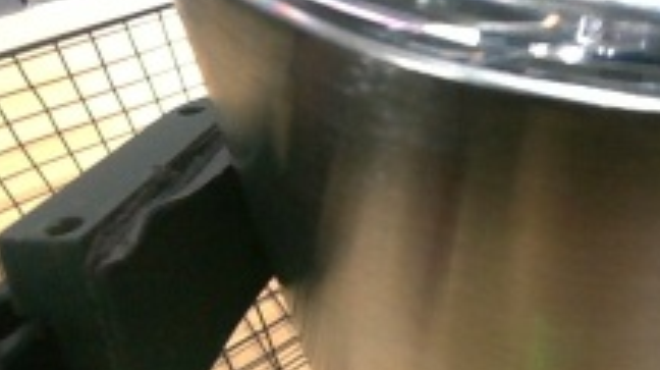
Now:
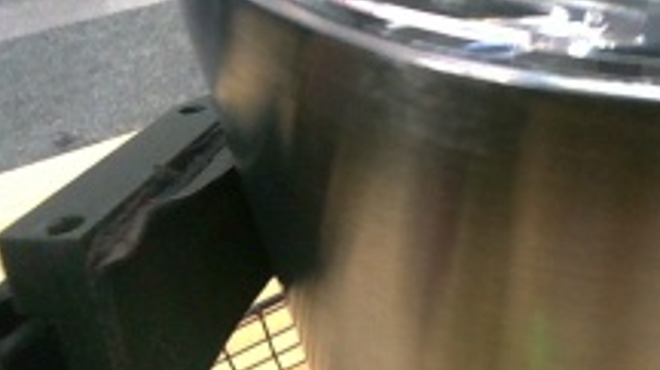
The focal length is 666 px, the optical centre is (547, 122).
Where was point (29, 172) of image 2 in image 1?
out of view
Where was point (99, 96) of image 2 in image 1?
hidden
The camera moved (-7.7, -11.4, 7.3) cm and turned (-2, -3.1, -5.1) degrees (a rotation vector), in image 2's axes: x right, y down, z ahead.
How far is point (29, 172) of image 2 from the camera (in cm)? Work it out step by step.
In image 1: out of view, so can't triangulate
Estimated depth ≈ 31.9 cm
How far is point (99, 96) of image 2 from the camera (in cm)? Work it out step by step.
In image 1: hidden, so can't triangulate
Estimated depth ≈ 122.4 cm
